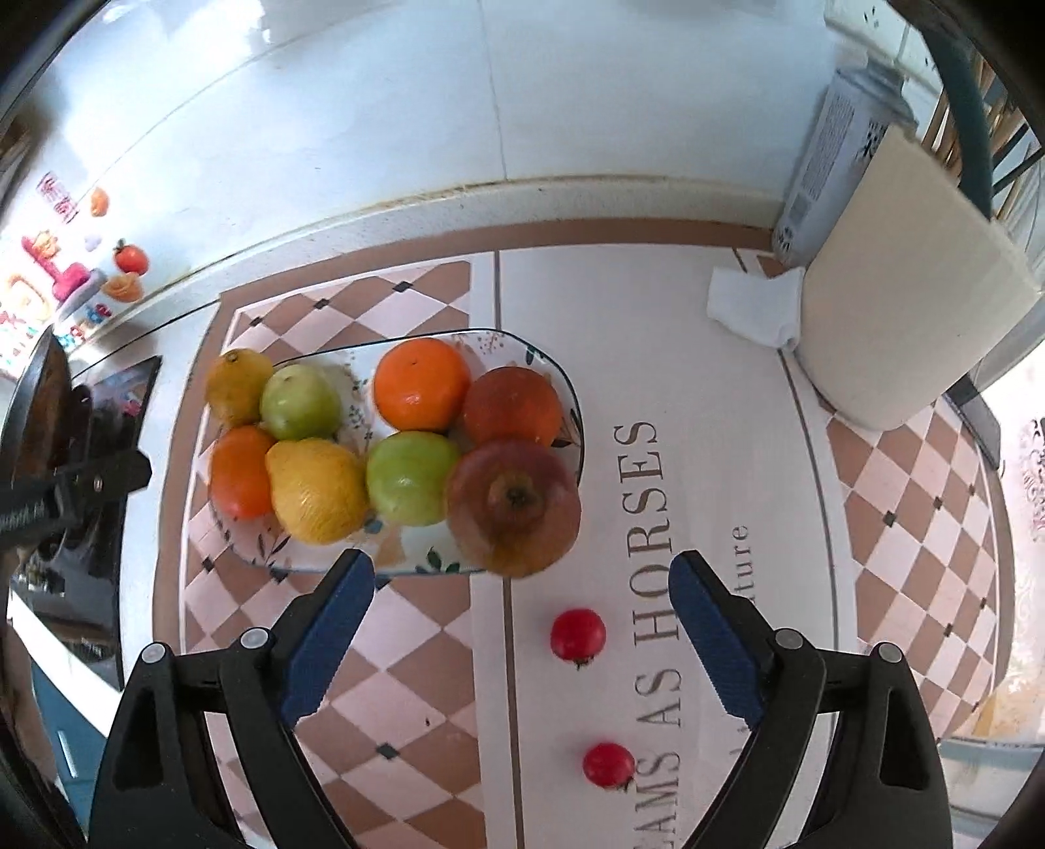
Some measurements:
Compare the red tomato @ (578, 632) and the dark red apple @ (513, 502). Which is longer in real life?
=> the dark red apple
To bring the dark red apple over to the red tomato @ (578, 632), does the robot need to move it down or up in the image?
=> down
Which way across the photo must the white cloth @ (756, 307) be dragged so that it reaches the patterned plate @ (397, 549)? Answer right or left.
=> left
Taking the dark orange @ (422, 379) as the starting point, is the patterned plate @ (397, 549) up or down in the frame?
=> down
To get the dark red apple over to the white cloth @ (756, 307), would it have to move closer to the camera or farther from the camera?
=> farther
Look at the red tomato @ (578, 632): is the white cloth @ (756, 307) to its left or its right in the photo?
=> right
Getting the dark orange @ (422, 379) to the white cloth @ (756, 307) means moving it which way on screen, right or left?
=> right
